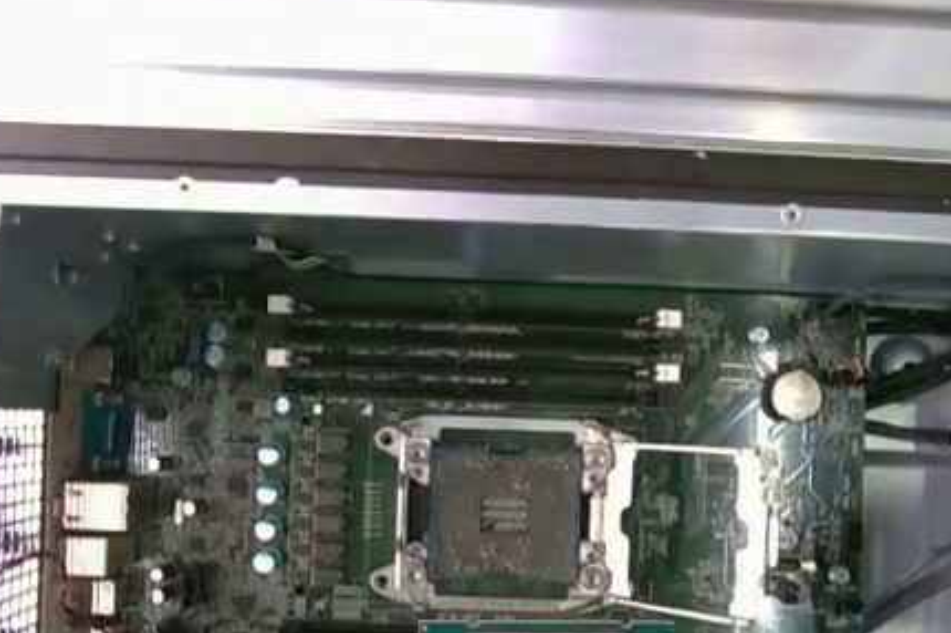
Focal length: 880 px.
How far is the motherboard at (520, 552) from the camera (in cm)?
34.8
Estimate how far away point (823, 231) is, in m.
0.201
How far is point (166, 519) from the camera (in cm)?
34.2
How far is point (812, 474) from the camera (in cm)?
35.0
